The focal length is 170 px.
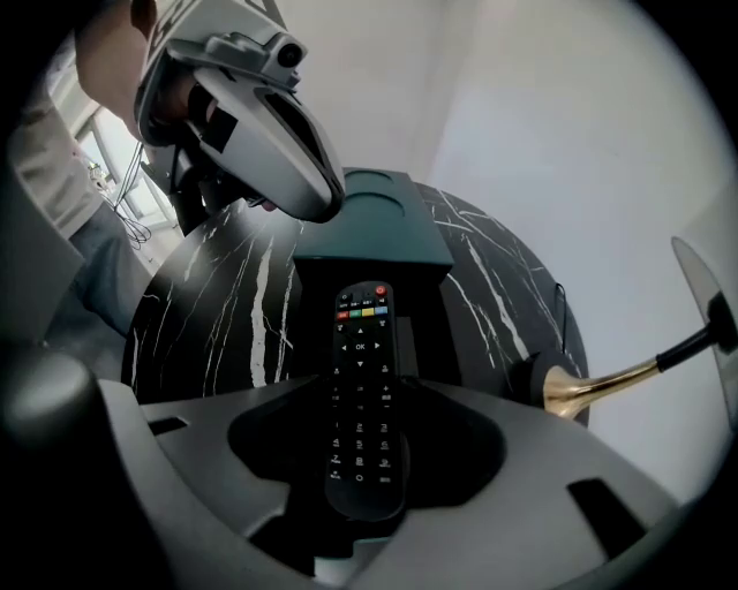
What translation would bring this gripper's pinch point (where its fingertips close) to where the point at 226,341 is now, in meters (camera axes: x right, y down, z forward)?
(-0.154, 0.001, 0.053)

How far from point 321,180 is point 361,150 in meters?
1.24

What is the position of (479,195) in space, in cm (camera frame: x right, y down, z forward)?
(39.5, -35.6, 52.2)

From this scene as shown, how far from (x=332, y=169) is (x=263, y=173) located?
3.8cm

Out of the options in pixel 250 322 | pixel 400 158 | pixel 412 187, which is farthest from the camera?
pixel 400 158

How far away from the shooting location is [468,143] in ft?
1.72

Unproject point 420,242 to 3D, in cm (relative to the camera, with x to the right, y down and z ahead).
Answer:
(5.1, -5.1, 16.8)

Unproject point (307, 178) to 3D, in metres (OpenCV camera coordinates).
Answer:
(-0.028, -0.051, 0.067)

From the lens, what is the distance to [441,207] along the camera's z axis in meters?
0.36

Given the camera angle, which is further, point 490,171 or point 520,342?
point 490,171

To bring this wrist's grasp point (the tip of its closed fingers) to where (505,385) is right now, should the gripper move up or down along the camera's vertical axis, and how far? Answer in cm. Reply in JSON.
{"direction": "down", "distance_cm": 5.5}

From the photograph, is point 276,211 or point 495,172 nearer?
point 276,211

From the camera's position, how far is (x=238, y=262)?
218 mm

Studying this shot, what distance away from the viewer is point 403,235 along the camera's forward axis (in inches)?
6.77

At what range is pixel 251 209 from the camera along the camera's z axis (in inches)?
11.69

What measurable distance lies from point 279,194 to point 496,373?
256 mm

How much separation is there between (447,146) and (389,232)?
36.20 inches

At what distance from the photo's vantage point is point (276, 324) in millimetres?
178

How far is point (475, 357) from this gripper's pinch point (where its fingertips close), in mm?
149

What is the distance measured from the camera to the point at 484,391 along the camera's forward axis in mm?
156

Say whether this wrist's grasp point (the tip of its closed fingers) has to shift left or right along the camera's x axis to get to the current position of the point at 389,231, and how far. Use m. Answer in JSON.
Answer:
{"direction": "right", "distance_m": 0.027}

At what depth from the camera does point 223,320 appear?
170 mm

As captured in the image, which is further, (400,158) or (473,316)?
(400,158)

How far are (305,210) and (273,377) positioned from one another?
156 millimetres

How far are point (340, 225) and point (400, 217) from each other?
72 mm

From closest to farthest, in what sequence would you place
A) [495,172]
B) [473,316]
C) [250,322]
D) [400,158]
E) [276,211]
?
[250,322], [473,316], [276,211], [495,172], [400,158]

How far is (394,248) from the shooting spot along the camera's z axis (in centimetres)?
16.0
